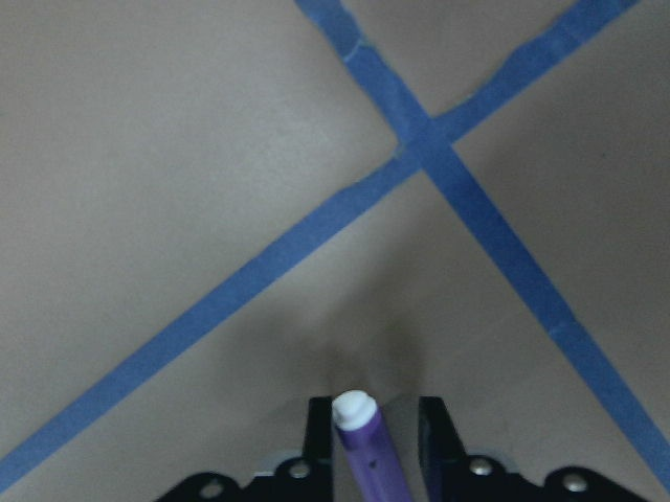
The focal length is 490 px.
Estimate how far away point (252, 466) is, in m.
0.17
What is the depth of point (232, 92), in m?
0.14
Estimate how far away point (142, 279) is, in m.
0.15
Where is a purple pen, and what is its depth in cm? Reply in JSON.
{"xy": [357, 413], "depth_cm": 15.2}
